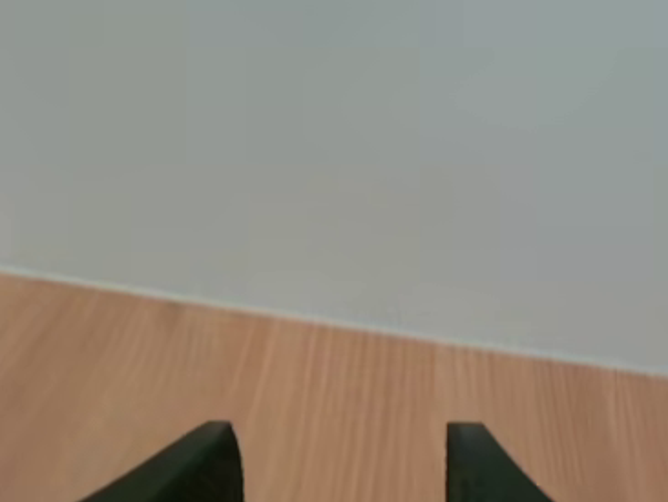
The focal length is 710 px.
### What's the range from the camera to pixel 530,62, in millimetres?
266 millimetres, roughly.

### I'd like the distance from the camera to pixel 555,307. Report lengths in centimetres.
I'd estimate 33.0 centimetres.

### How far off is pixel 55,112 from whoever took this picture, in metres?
0.317 metres from the camera.

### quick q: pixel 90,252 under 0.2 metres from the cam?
no

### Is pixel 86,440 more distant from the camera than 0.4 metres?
no

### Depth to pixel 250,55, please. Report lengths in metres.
0.285 metres from the camera.

